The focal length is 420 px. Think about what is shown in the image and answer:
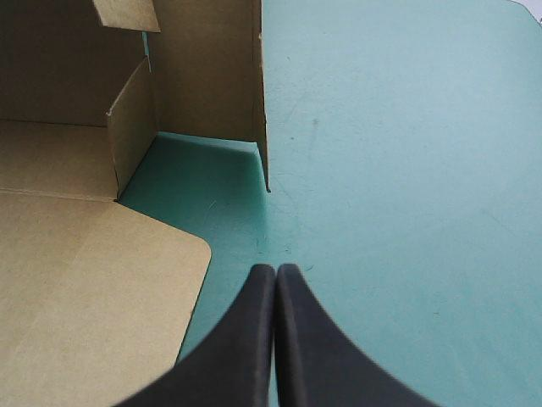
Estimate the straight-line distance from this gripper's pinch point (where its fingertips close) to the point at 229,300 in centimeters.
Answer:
17.7

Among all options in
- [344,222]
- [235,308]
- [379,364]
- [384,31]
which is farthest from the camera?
[384,31]

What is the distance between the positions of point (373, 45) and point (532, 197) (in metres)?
0.30

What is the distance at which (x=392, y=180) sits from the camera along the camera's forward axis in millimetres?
375

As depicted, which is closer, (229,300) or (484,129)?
(229,300)

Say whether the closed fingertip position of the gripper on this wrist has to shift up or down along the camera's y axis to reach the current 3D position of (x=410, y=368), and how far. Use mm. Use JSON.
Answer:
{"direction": "down", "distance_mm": 79}

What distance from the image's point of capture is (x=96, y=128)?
1.385 feet

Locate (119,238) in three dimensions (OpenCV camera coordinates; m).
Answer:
(-0.116, 0.043, 0.326)

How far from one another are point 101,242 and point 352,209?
0.663 ft

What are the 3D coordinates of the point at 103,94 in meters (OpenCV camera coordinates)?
(-0.153, -0.082, 0.390)

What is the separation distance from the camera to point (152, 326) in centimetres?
27.2

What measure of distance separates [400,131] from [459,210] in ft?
0.37

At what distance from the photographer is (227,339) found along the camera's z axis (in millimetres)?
80

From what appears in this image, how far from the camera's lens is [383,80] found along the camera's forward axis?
500mm

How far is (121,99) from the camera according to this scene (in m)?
0.32

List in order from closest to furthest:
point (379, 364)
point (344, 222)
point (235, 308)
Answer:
point (235, 308), point (379, 364), point (344, 222)

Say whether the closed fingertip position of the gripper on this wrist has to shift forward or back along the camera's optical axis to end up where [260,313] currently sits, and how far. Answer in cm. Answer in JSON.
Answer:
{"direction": "back", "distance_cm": 3.2}

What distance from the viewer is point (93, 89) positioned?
38.7cm

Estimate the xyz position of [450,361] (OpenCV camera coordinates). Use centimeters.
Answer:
(11.1, 10.8, 25.8)

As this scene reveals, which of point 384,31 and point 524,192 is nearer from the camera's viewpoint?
point 524,192

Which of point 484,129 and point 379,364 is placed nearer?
point 379,364

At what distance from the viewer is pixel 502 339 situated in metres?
0.27

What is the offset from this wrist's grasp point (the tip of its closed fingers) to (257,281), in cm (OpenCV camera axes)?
(-0.5, -0.8, -1.7)

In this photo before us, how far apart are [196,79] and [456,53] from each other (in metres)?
0.36

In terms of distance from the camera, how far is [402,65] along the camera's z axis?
20.65 inches

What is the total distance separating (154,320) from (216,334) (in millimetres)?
213

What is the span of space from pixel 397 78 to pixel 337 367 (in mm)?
481
